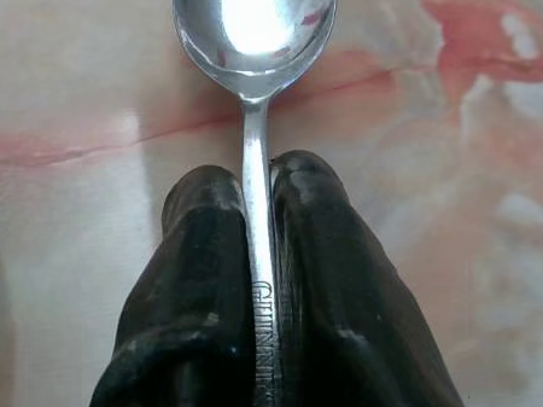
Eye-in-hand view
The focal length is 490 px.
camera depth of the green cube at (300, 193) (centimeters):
Green cube not visible.
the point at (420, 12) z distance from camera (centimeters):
18
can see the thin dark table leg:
N.
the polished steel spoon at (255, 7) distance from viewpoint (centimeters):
12
